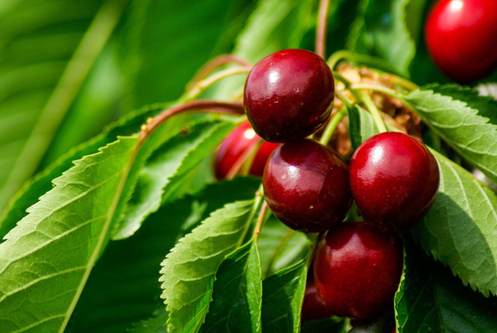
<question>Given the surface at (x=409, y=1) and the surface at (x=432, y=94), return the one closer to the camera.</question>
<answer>the surface at (x=432, y=94)</answer>
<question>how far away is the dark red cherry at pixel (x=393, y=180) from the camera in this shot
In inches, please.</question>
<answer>7.4 inches</answer>
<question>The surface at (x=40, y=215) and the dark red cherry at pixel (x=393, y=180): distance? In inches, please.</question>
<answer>3.8 inches</answer>
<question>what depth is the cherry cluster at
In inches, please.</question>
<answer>7.7 inches</answer>
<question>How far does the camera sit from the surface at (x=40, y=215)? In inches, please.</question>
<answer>8.3 inches</answer>
